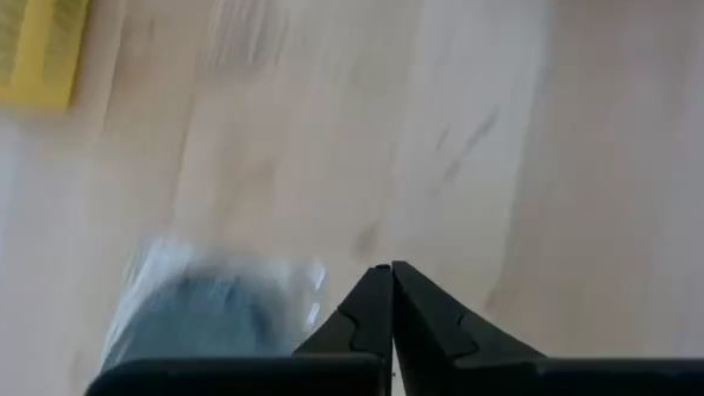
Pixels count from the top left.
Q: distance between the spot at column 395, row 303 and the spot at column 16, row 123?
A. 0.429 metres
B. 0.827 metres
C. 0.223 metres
C
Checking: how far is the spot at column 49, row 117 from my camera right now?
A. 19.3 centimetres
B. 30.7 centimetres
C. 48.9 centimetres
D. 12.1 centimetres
A
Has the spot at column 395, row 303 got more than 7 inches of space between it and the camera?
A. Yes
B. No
B
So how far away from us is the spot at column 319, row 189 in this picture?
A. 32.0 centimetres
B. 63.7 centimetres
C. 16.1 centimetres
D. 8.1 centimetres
C
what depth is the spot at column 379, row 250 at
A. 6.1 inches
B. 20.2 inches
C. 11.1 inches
A
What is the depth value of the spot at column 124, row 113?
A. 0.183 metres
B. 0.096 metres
A
